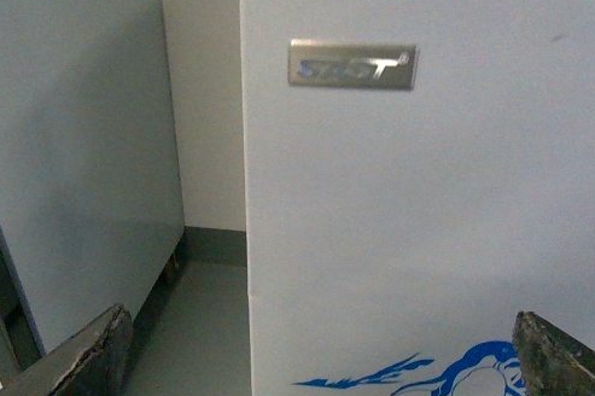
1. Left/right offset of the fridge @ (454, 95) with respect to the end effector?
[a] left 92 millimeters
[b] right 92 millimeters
b
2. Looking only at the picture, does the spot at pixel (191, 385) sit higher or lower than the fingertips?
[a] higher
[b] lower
b
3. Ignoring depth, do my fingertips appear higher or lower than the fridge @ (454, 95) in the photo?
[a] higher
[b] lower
b
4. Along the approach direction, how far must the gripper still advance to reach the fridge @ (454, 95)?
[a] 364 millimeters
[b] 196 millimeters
b
